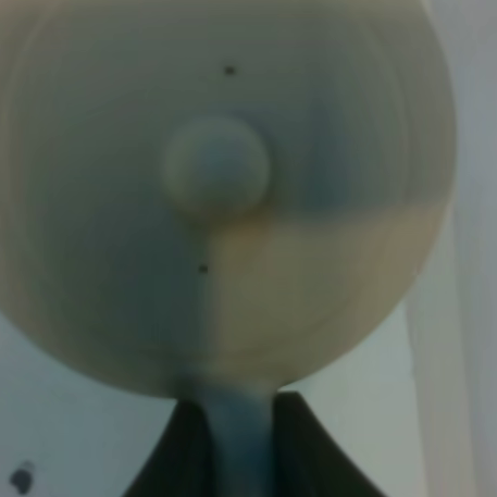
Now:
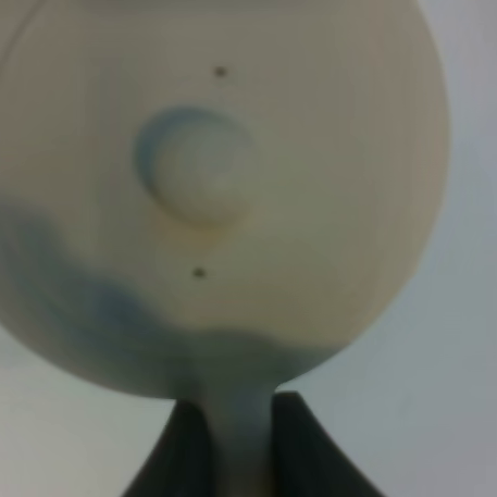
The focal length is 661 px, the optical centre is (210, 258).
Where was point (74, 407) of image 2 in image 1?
out of view
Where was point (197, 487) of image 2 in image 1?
on the gripper
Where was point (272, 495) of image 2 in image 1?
on the gripper
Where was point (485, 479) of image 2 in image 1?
out of view
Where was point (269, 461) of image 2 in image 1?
on the gripper
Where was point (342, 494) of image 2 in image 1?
on the gripper
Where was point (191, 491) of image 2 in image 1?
on the gripper
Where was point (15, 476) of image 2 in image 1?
out of view
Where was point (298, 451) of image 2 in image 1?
on the gripper
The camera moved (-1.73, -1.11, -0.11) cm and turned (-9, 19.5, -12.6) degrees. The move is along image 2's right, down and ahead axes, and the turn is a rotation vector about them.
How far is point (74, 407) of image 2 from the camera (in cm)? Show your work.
In image 1: out of view, so can't triangulate
Estimated depth ≈ 25.9 cm
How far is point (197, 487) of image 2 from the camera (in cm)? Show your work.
In image 1: it moves with the camera, so can't triangulate
Estimated depth ≈ 8.7 cm
